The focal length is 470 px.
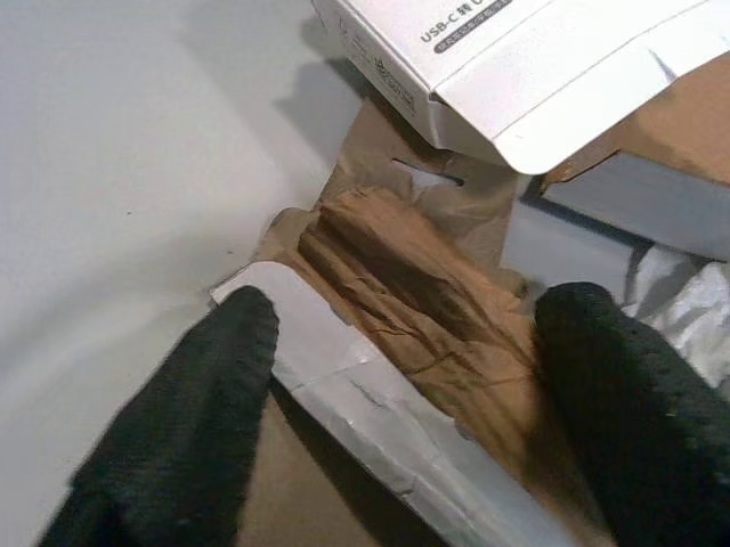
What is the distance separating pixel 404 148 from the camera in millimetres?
131

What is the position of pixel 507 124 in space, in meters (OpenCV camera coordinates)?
(0.028, -0.030, 0.096)

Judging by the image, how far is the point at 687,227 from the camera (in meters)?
0.120

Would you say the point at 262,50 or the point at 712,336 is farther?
the point at 262,50

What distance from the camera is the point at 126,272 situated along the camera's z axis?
11.5cm

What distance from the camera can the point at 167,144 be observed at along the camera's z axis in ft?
0.442

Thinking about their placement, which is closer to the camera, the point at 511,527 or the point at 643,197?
the point at 511,527

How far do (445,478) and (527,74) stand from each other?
0.082m

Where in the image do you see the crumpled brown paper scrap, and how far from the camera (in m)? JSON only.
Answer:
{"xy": [398, 284], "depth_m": 0.105}

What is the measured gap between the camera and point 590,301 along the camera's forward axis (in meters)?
0.089

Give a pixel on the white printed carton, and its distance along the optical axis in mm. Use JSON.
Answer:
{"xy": [512, 56], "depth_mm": 101}

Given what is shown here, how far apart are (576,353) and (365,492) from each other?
1.85 inches

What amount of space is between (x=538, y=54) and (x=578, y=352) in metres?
0.064

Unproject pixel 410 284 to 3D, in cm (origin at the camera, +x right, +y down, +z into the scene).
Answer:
(0.9, 0.3, 10.3)

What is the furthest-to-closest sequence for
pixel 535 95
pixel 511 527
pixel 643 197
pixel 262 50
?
pixel 262 50, pixel 643 197, pixel 535 95, pixel 511 527

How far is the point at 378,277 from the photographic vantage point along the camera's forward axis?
107mm

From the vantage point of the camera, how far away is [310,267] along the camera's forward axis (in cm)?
11.3

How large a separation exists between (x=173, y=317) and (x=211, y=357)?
4.3cm

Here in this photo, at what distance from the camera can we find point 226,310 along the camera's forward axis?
90mm
